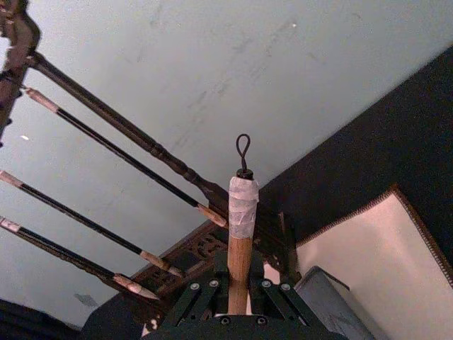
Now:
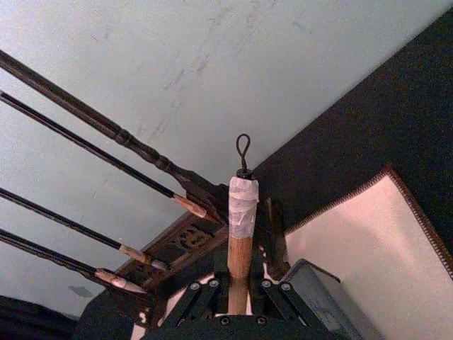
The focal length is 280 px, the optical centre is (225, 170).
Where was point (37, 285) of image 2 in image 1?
[44, 291]
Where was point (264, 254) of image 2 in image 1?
[277, 263]
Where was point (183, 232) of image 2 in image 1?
[201, 240]
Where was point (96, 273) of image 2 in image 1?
[114, 278]
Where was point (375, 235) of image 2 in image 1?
[382, 247]
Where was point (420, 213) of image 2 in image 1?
[422, 228]
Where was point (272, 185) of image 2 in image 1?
[284, 200]
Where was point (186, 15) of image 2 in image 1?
[212, 44]
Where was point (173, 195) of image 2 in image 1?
[197, 204]
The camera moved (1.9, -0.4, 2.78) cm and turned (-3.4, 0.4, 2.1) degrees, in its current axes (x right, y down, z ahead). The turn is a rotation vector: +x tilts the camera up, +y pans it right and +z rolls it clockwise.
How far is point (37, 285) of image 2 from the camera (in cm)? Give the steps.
Same point in image 1: (44, 291)
Lens distortion: small
Corrected for the turn = (44, 291) rotated by (3.4, -0.4, -2.1) degrees = (50, 279)
Shift in x = 50 - 37 = 13 px
Pixels from centre = 50 - 225 = -175 px
Depth = (focal length × move right - pixels from centre × move ahead) / shift = (280 × 1.9 - (-175) × 2.78) / 13 = (532 - (-486.5)) / 13 = 1018.5 / 13 = 78.3 cm
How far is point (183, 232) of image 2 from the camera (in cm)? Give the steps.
Same point in image 1: (201, 240)
Lens distortion: small
Corrected for the turn = (201, 240) rotated by (3.4, -0.4, -2.1) degrees = (202, 223)
Shift in x = 202 - 183 = 19 px
Pixels from centre = 202 - 225 = -23 px
Depth = (focal length × move right - pixels from centre × move ahead) / shift = (280 × 1.9 - (-23) × 2.78) / 19 = (532 - (-63.94)) / 19 = 595.94 / 19 = 31.4 cm
